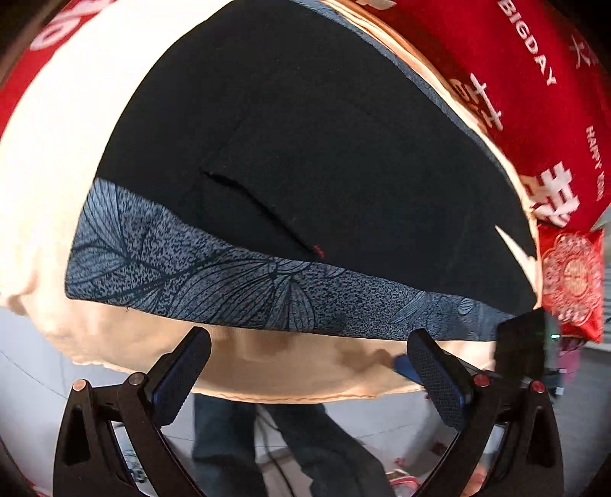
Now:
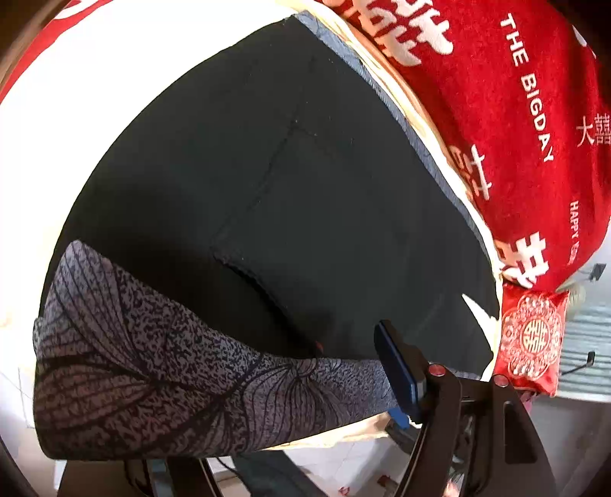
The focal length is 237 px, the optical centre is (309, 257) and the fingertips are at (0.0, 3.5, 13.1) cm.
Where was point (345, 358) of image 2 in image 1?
[351, 270]
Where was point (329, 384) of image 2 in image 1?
[315, 290]
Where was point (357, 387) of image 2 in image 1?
[354, 304]
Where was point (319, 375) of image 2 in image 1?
[306, 278]
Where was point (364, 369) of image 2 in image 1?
[373, 288]
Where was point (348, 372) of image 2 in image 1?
[348, 285]
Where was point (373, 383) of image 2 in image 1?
[381, 306]
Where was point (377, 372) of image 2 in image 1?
[393, 296]
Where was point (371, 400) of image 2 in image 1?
[367, 321]
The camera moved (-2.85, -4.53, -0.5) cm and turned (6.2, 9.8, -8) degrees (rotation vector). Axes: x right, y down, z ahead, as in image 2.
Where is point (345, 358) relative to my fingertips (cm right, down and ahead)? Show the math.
In image 1: (351, 270)
Lens distortion: too large to triangulate
Depth by eye ≈ 15.0 cm
Right of the camera ≈ 2.4 cm
Down from the camera ≈ 6.9 cm
From the fingertips = (right, down, depth) − fingertips = (2.4, 6.9, 15.0) − (0.0, 3.5, 13.1) = (2.4, 3.4, 1.9) cm
Is that point where the fingertips would close? no
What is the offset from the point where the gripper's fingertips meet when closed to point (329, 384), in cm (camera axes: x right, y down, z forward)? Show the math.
In image 1: (315, 290)
Lens distortion: too large to triangulate
Depth by eye ≈ 12.7 cm
Right of the camera ≈ 1.2 cm
Down from the camera ≈ 7.6 cm
From the fingertips = (right, down, depth) − fingertips = (1.2, 7.6, 12.7) − (0.0, 3.5, 13.1) = (1.2, 4.1, -0.4) cm
Is that point where the fingertips would close? no
